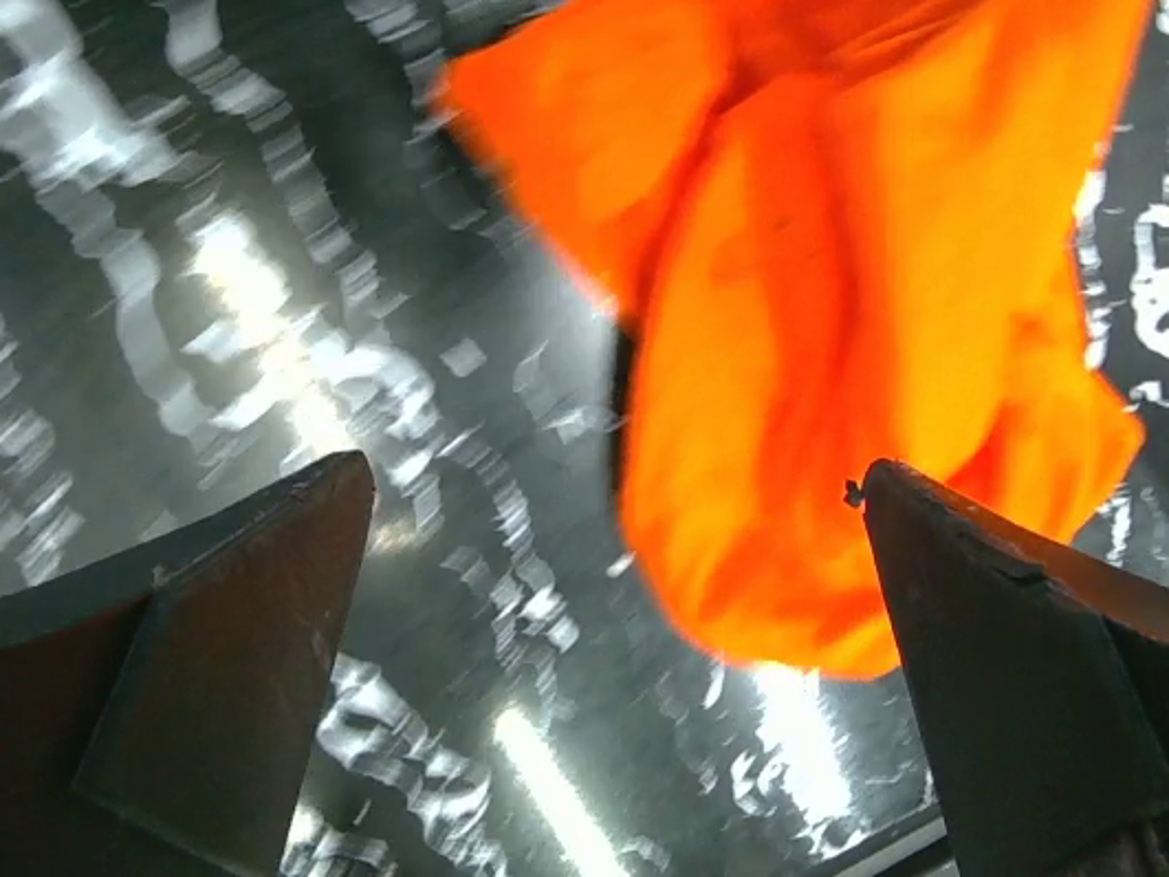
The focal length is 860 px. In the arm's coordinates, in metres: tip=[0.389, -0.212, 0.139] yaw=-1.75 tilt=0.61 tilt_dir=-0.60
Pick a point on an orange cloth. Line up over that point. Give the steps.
Orange cloth: at (811, 148)
Going straight down, the gripper lands at: (515, 299)
Offset right in the picture ≈ 0.071 m
Offset up in the picture ≈ 0.047 m
Picture right, in the arm's axes = (cos(yaw), sin(yaw)) = (cos(-1.75), sin(-1.75)) = (-0.178, -0.984)
Picture up, in the arm's axes = (-sin(yaw), cos(yaw)) = (0.984, -0.178)
Move = offset right × picture right + offset up × picture up = 0.071 × (-0.178, -0.984) + 0.047 × (0.984, -0.178) = (0.034, -0.078) m
Target = tip + move = (0.389, -0.212) + (0.034, -0.078) = (0.423, -0.290) m
Distance to move = √(0.034² + (-0.078)²) = 0.085 m
Already lined up (within 0.02 m)? 0.085 ≥ 0.02, so no
